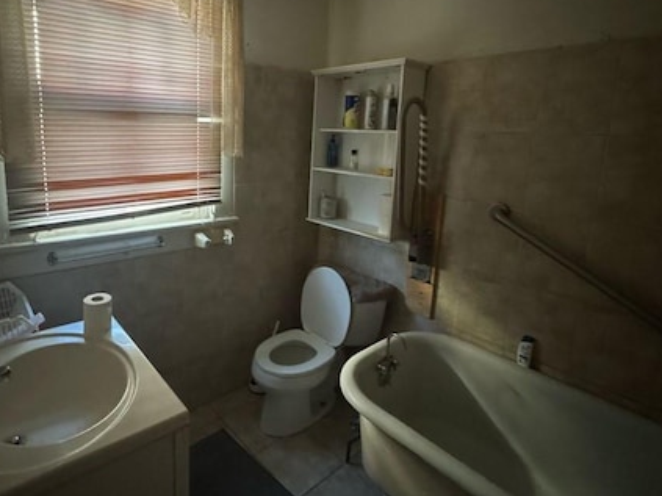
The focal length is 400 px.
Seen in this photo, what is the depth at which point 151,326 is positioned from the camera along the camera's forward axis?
196 cm

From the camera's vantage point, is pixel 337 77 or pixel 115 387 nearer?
pixel 115 387

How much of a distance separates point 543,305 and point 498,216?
1.35 feet

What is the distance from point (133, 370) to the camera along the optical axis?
1.21 meters

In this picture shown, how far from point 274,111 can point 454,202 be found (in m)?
1.07

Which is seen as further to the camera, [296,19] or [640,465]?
[296,19]

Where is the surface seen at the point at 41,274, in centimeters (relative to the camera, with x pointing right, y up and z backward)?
(-121, -11, -155)

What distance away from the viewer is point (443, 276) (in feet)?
6.91

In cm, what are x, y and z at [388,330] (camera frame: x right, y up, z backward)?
(30, -45, -238)

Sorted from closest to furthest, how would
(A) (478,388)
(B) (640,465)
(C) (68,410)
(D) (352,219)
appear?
1. (C) (68,410)
2. (B) (640,465)
3. (A) (478,388)
4. (D) (352,219)

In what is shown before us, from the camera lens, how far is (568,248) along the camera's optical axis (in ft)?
5.71

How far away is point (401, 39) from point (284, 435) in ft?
7.04

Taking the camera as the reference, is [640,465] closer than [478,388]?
Yes

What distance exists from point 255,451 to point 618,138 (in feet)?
6.77

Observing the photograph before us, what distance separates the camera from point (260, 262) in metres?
2.35

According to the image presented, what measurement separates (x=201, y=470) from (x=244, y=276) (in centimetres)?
95

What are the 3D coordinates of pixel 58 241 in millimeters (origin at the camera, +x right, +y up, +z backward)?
(-1145, 30, -1549)

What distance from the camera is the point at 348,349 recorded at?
2503mm

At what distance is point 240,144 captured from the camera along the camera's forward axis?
6.45 feet

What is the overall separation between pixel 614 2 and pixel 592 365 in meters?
1.38

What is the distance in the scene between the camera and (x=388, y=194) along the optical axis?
6.89 ft

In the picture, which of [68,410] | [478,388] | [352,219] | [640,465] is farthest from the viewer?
[352,219]

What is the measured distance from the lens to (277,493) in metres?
1.87
